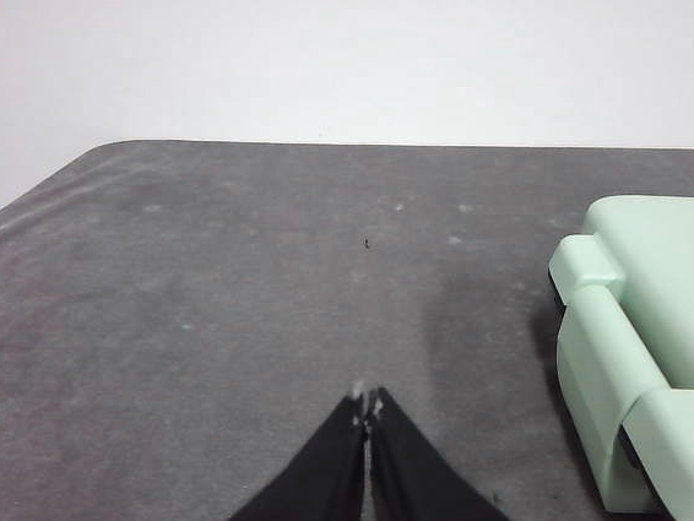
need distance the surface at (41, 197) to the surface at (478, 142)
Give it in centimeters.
49.5 cm
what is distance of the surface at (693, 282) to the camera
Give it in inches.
9.7 in
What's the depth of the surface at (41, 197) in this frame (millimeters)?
573 mm
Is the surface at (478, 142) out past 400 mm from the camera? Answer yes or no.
Yes
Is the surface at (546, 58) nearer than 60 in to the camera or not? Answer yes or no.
Yes
